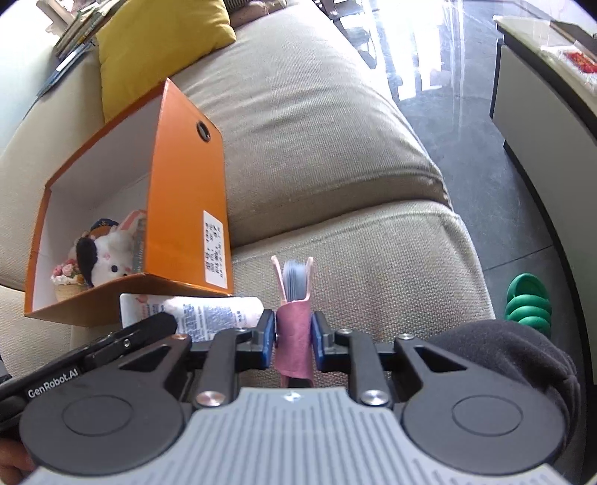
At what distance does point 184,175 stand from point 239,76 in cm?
30.7

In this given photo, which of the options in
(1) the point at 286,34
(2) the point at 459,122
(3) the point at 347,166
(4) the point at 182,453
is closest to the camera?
(4) the point at 182,453

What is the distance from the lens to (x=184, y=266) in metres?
0.199

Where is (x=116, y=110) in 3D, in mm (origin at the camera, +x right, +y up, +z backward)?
(-488, 414, -579)

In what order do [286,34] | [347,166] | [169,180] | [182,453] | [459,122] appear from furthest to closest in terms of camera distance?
[459,122] > [286,34] > [347,166] > [169,180] > [182,453]

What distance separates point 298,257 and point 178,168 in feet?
0.452

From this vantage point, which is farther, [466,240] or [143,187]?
[143,187]

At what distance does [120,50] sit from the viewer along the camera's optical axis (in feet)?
1.586

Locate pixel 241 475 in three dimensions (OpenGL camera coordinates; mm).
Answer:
(-9, -38, -38)

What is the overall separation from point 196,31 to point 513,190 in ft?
2.970

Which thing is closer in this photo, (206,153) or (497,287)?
(206,153)

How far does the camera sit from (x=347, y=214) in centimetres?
27.9

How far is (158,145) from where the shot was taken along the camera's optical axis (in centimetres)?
19.5

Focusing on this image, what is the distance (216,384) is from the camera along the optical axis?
0.215ft

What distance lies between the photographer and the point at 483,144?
65.0 centimetres

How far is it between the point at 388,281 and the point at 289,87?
301 mm

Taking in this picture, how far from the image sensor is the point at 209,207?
0.836 feet

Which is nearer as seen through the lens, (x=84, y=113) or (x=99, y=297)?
(x=99, y=297)

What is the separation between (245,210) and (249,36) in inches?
19.30

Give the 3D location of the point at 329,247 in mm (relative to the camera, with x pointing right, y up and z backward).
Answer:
(34, 12, -262)

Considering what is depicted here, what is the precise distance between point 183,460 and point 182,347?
0.048 metres

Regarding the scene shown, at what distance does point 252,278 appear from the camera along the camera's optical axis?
0.275 m

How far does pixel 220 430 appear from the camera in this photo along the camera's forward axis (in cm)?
4.9
